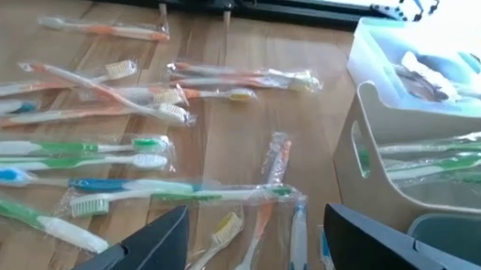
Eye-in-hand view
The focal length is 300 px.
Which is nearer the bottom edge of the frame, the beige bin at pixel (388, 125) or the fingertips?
The fingertips.
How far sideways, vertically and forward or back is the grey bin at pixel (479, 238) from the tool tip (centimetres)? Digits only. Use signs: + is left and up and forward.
-15.7, -6.2, 7.5
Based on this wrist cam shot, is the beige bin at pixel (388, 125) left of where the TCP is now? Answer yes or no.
No.
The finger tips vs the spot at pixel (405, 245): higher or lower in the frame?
Higher.
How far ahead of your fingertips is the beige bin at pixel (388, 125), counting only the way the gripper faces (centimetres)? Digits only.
19.9
